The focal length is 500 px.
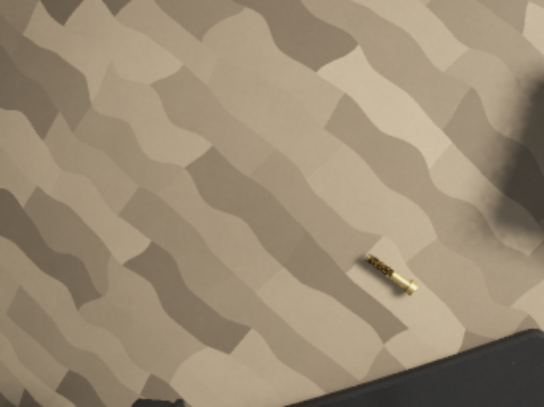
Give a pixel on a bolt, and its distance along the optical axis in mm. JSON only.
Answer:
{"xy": [393, 275], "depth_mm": 195}

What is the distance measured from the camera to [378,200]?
7.78 inches

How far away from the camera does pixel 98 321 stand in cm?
22.8

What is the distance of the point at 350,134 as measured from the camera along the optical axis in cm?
19.7

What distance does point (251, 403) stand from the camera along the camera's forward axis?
218 mm

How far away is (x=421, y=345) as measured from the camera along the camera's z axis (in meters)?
0.20

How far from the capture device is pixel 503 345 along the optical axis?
0.19 metres

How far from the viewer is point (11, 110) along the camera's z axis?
0.737 ft
